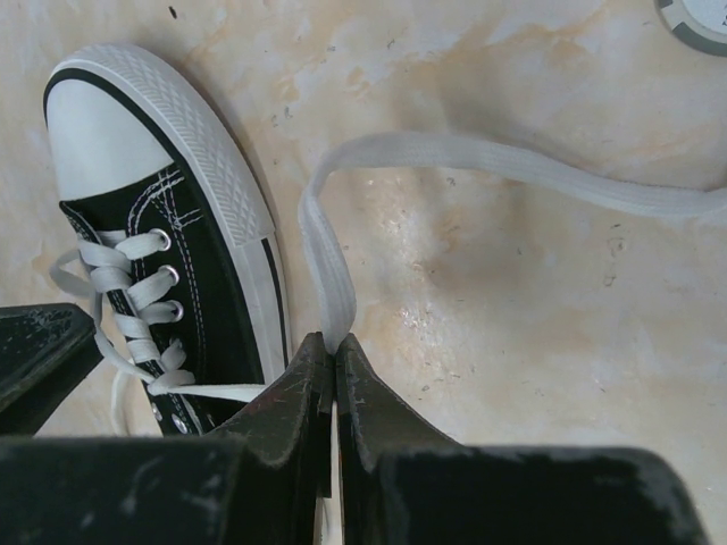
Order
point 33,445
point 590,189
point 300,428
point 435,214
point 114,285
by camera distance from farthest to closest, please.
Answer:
point 114,285 > point 435,214 > point 590,189 > point 300,428 > point 33,445

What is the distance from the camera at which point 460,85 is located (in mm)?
149

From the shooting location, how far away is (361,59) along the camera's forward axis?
0.530 ft

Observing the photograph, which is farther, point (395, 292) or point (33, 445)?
point (395, 292)

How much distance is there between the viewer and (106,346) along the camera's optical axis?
0.191m

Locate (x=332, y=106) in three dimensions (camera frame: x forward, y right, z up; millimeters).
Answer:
(172, -11, 58)

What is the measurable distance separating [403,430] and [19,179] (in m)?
0.308

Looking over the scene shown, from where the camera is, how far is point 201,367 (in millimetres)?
201

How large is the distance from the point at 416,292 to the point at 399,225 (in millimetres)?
25

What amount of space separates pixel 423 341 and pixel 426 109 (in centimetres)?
8.1

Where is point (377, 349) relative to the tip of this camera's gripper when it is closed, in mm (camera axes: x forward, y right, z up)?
(44, 15, -8)

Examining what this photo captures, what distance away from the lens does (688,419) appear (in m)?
0.145

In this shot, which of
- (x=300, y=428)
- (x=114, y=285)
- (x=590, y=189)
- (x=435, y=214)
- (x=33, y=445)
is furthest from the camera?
(x=114, y=285)

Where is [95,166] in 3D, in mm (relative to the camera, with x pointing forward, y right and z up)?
(183, -102, 41)

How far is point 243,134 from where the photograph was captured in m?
0.194

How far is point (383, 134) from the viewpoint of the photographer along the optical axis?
0.540ft

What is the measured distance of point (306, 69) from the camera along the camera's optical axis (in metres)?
0.172

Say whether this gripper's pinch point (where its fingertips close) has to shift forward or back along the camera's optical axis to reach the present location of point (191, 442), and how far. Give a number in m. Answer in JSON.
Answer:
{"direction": "back", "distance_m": 0.115}

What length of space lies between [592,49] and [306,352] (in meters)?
0.108

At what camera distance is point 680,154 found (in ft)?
0.418

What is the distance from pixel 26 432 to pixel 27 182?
17.1 centimetres

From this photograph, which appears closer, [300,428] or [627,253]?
[300,428]

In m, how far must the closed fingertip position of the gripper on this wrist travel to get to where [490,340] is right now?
0.055

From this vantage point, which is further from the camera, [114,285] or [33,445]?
[114,285]

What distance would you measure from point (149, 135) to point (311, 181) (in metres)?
0.061

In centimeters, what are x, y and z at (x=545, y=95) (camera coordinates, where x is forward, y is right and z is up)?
(13.8, 5.1, 4.9)

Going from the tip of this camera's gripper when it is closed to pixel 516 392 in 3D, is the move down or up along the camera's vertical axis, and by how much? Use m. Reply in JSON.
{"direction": "down", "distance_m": 0.019}
